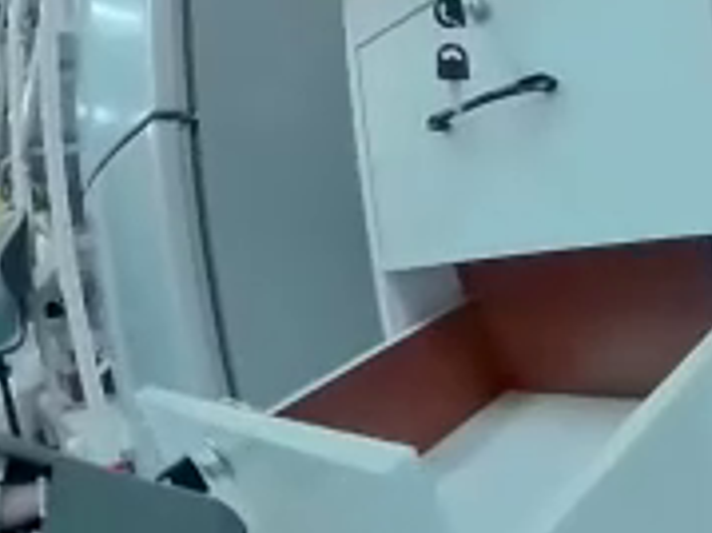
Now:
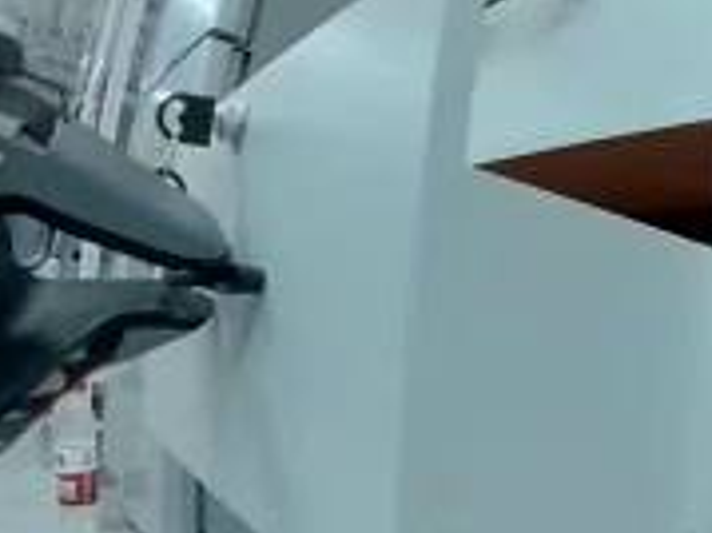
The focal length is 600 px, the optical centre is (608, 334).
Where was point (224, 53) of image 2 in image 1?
[171, 132]
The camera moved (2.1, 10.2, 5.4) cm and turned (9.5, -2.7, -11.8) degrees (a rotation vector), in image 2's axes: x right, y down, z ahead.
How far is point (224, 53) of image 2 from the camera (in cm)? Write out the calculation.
Same point in image 1: (171, 132)
Lens distortion: too large to triangulate
Estimated depth ≈ 61.3 cm
